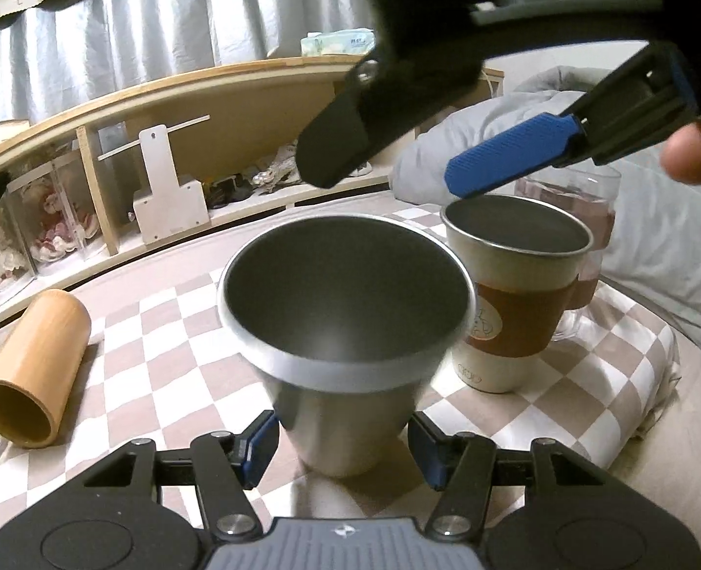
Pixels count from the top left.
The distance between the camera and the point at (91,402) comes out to 21.5 centimeters.
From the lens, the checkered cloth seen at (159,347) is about 26.7 centimeters away.
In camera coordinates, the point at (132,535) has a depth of 4.4 centimeters.
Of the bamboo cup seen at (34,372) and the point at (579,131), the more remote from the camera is the bamboo cup seen at (34,372).
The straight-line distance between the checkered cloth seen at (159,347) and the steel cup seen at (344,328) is 19.8 centimeters.
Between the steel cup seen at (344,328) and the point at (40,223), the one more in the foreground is the steel cup seen at (344,328).
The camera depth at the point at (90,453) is 17.4 centimeters.
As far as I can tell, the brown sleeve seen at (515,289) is 15.8 centimeters from the camera.
